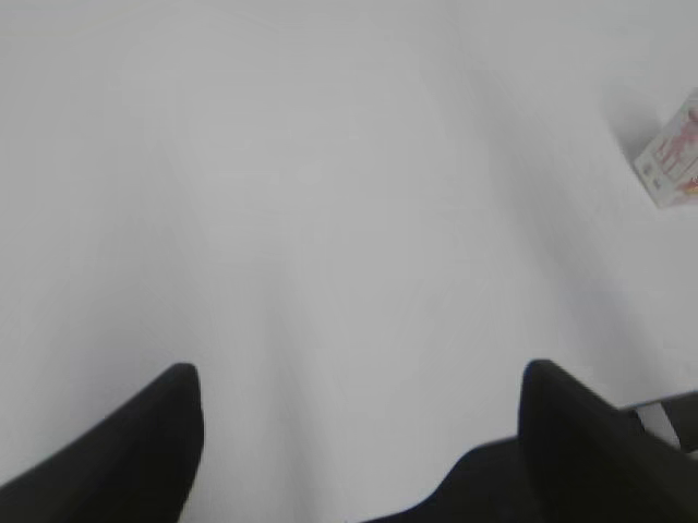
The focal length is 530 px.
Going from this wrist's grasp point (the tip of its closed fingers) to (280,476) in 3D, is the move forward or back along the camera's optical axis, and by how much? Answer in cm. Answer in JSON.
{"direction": "forward", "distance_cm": 16.2}

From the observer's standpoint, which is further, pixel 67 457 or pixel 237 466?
pixel 237 466

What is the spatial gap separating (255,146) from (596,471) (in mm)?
354

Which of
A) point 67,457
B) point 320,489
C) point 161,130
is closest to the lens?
point 67,457

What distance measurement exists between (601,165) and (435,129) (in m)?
0.132

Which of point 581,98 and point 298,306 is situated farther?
point 581,98

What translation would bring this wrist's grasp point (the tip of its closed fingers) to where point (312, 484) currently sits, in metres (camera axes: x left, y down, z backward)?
(0.023, 0.092, -0.161)

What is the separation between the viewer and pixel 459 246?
0.368 m

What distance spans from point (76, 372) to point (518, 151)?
34.1cm

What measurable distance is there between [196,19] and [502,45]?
27.6 cm

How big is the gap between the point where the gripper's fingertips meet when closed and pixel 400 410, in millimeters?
195

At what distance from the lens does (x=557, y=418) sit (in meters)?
0.102

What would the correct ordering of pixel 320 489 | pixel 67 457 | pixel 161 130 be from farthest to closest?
pixel 161 130 → pixel 320 489 → pixel 67 457

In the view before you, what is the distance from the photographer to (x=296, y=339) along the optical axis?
1.061 feet

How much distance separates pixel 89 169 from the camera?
381 millimetres

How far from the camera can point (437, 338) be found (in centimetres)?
32.9

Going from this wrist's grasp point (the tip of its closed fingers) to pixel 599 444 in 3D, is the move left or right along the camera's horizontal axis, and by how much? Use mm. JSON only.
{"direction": "right", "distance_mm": 38}

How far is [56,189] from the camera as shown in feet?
1.213

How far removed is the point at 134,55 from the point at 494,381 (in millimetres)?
381

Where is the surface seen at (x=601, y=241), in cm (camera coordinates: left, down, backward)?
(-17.6, -0.4, -38.0)

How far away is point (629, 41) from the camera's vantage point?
512 mm

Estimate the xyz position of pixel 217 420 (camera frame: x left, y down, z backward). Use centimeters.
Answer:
(7.4, 9.5, -29.5)

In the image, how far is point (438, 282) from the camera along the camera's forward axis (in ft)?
1.152

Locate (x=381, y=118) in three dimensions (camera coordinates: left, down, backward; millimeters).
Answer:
(-23, -103, -431)

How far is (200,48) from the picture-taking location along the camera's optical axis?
0.460 m

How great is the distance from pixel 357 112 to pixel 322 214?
0.345 ft

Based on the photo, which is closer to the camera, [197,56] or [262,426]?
[262,426]
